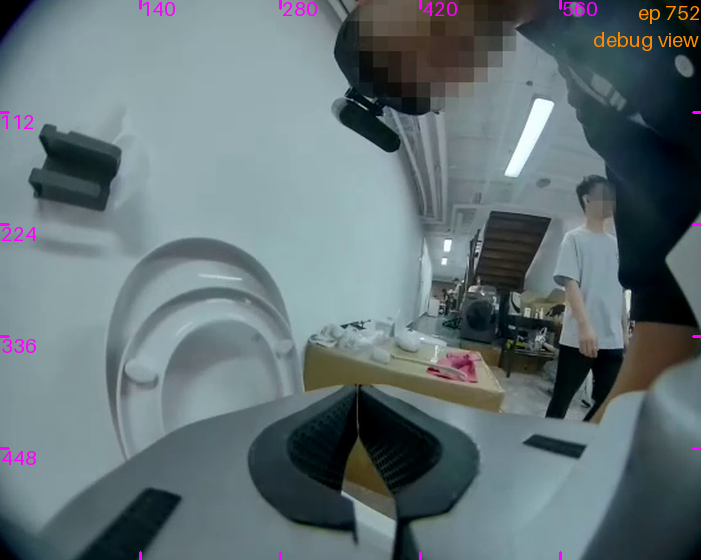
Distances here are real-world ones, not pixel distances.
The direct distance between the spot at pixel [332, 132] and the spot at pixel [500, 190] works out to three hundred thirty-nine centimetres.
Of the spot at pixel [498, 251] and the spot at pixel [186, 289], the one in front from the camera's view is the spot at pixel [186, 289].
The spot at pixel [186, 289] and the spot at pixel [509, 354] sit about three hundred seventy-two centimetres from each other.
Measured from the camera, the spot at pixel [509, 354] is two hundred thirty-five centimetres away.
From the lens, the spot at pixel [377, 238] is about one hundred fifty-one centimetres away.
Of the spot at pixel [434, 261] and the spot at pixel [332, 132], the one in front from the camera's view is the spot at pixel [332, 132].
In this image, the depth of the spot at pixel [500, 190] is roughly two hundred sixty-four centimetres.
